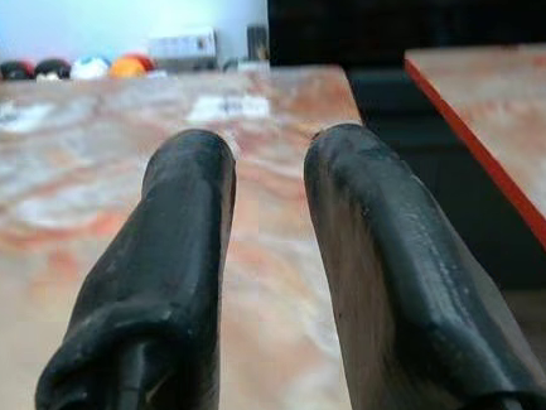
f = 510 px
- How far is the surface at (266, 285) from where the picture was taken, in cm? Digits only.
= 30.1
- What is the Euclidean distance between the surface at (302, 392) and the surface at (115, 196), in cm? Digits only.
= 25.6
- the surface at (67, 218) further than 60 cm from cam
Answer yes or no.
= no
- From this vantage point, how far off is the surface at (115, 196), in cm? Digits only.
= 41.9
